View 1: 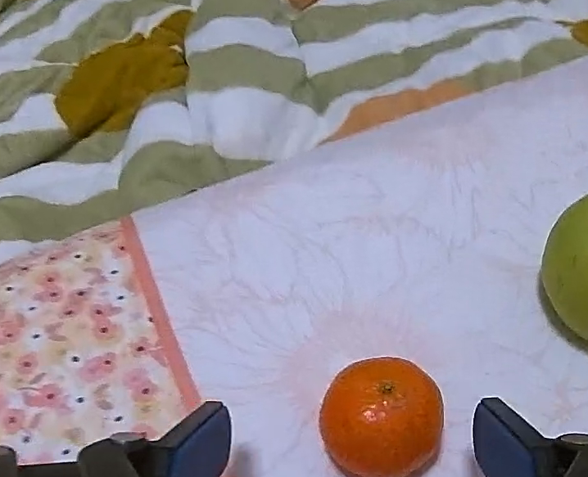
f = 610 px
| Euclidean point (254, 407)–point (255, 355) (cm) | 1.9 |
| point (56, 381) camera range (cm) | 20.0 |
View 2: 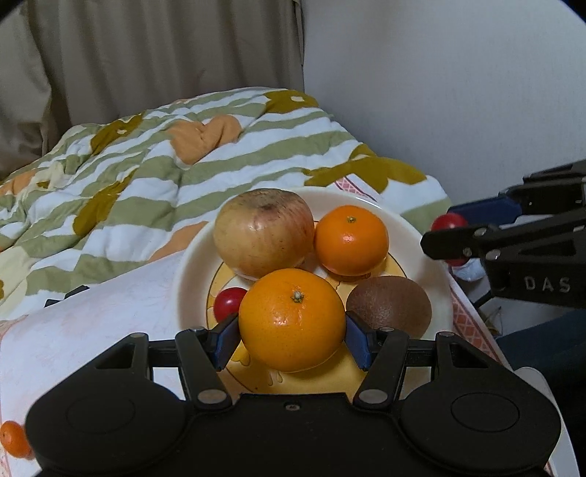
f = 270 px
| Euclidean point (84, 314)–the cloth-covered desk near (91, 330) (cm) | 2.1 |
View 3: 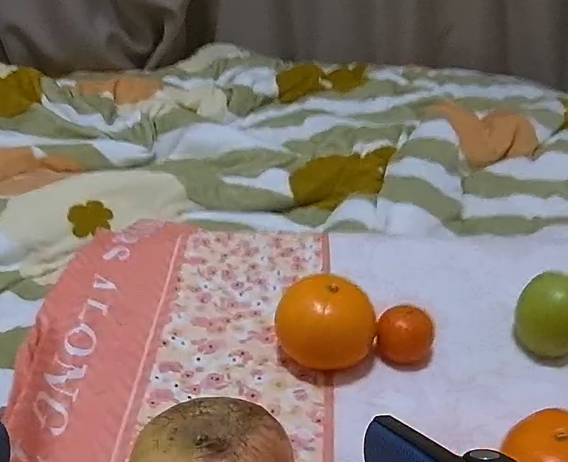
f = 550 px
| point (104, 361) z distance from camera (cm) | 32.4 |
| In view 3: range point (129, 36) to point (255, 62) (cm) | 36.2 |
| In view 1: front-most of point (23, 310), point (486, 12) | point (23, 310) |
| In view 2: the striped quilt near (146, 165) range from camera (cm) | 56.5 |
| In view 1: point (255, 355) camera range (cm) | 20.5 |
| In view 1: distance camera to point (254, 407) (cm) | 19.2 |
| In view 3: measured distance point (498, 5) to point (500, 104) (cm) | 45.6 |
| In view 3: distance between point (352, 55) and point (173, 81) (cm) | 55.2 |
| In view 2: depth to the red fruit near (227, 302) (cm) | 17.4 |
